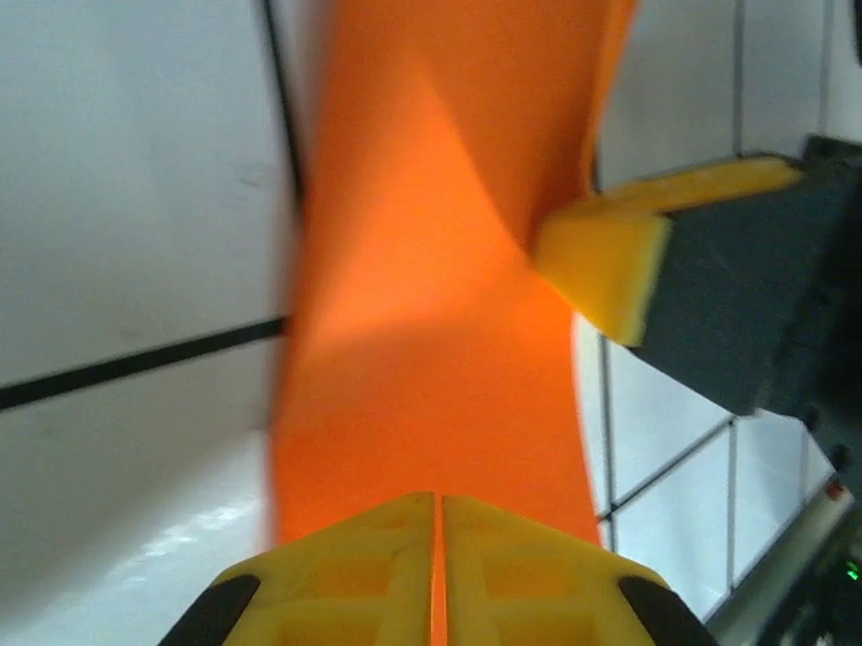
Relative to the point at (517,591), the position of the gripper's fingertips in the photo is higher.
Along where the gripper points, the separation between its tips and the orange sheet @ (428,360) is 49 mm.
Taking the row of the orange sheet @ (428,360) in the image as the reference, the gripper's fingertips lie below it.
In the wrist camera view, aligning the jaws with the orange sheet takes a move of 2 mm left and 4 mm up.
